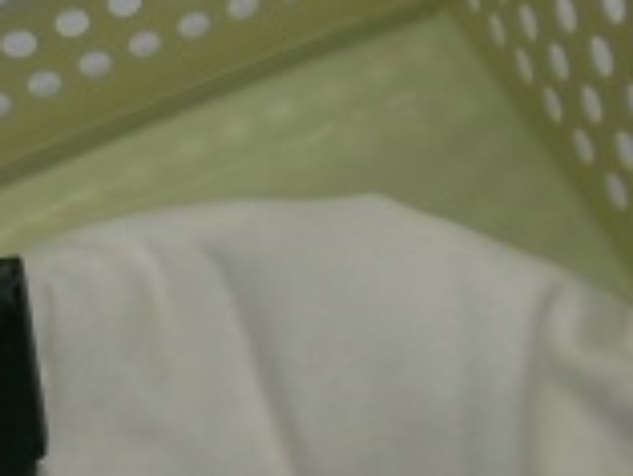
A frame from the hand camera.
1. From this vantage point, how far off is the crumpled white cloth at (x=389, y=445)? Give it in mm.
184 mm
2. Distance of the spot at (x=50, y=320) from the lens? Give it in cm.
21.1 cm
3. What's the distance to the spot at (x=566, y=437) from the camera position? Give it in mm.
178 mm
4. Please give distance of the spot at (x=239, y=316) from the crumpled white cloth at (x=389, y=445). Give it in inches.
1.8 in
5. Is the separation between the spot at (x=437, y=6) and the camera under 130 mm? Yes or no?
No
